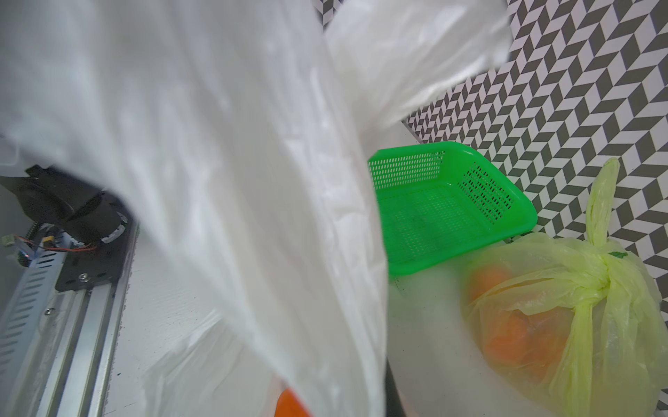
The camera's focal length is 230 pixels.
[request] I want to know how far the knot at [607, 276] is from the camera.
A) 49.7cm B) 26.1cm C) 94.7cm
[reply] B)
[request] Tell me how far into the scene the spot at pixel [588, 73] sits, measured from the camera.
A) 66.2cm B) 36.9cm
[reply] B)
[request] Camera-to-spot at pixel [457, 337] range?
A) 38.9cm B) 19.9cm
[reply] A)
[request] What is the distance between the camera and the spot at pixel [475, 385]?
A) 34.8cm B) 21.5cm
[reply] A)
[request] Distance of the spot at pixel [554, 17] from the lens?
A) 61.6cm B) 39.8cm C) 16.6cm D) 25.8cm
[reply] B)
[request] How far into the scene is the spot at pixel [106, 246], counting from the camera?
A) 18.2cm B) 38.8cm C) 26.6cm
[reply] B)
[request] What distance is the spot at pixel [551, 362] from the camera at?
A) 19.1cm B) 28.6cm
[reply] B)
